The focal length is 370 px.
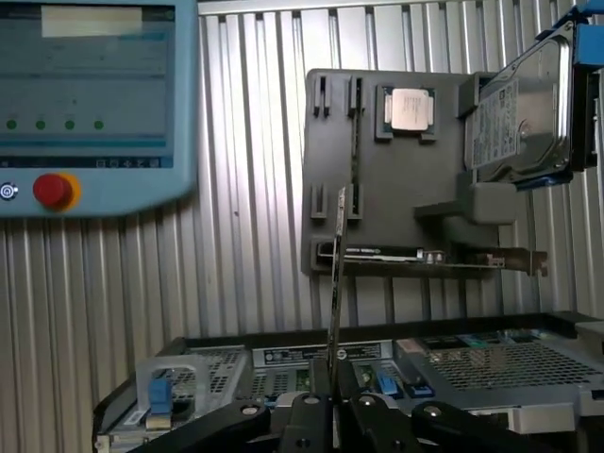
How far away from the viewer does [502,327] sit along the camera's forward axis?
1.257 ft

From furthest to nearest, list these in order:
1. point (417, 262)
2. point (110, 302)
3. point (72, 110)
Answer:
1. point (110, 302)
2. point (72, 110)
3. point (417, 262)

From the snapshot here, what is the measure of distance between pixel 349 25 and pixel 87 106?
0.285m

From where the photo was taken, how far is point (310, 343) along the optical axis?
38.1 centimetres

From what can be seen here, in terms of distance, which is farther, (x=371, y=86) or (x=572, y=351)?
(x=371, y=86)

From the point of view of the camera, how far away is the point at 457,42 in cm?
40.0

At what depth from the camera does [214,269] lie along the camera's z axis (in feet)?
1.300

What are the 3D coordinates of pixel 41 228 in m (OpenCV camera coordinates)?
(-0.279, -0.002, 0.394)

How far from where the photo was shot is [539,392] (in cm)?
24.4

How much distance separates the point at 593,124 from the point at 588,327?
0.642 feet

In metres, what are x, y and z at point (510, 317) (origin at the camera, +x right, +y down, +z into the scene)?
(0.219, 0.091, 0.385)

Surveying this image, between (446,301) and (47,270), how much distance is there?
0.430 meters

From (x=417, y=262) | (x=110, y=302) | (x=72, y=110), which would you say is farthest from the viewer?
(x=110, y=302)

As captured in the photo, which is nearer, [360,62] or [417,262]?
[417,262]

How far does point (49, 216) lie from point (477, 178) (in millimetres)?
412

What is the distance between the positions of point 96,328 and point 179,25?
32.3 cm

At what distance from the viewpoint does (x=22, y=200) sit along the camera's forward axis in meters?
0.352

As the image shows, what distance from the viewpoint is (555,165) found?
0.253 m

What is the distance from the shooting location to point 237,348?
1.274ft

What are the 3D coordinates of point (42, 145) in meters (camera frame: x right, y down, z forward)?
(-0.253, -0.084, 0.360)

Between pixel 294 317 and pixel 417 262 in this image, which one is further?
pixel 294 317

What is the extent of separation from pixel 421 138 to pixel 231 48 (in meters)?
0.224

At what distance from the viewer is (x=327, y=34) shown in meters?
0.400
